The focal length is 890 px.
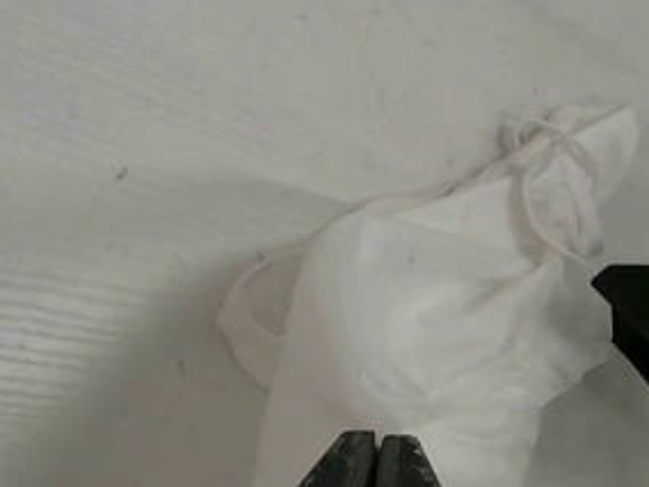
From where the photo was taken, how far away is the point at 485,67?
0.417m

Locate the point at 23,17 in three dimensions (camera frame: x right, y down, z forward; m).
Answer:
(-0.092, -0.069, 0.294)

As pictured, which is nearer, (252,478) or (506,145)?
(252,478)

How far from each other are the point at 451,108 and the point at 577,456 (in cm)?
16.5

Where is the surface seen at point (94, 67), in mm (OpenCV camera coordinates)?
(-73, -56, 303)

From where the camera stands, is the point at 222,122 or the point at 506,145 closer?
the point at 222,122

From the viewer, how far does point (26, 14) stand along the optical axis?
295mm

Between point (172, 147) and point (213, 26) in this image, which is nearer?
point (172, 147)

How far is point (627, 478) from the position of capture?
40.3cm

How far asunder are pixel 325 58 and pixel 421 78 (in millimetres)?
50

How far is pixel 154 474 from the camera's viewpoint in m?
0.276

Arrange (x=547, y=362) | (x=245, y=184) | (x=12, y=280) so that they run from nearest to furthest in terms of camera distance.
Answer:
1. (x=12, y=280)
2. (x=245, y=184)
3. (x=547, y=362)

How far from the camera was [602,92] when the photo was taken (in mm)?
466

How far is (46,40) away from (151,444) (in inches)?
5.15

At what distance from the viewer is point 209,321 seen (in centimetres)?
30.1

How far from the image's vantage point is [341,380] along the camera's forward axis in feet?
0.966

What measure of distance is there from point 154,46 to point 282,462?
148 millimetres

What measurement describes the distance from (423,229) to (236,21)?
0.102 m

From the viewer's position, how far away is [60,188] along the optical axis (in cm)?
28.5

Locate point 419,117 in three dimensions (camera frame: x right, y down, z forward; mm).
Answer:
(41, -52, 383)

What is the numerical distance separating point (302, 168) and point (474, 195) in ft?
0.266

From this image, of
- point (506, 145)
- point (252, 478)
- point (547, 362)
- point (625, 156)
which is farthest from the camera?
point (625, 156)

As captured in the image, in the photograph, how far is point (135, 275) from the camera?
0.291 m
